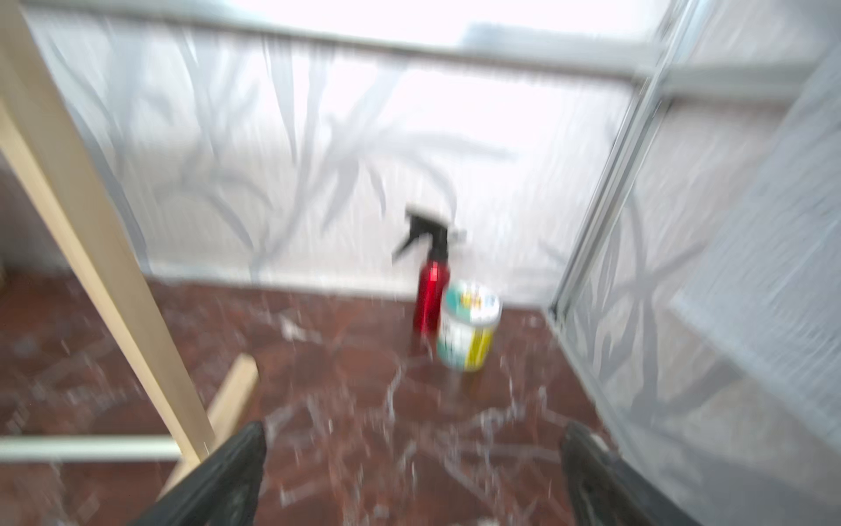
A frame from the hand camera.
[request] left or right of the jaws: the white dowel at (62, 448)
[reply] left
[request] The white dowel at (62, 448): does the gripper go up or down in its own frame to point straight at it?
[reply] down
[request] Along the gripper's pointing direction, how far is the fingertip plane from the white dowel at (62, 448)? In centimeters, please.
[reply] 12.0
